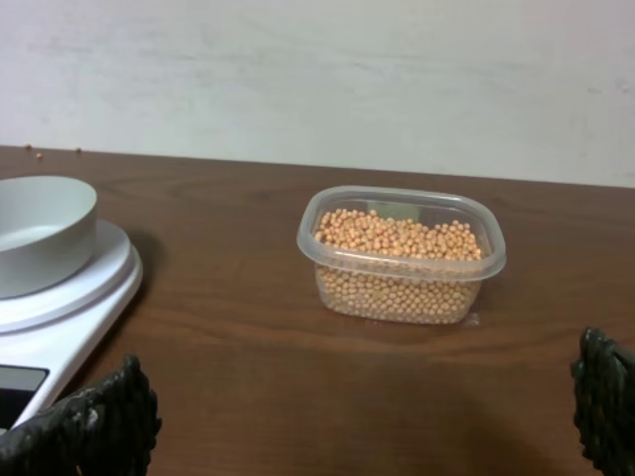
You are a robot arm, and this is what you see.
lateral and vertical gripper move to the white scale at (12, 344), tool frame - 22.6 cm left, 11.3 cm down
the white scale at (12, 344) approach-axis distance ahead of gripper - 15.4 cm
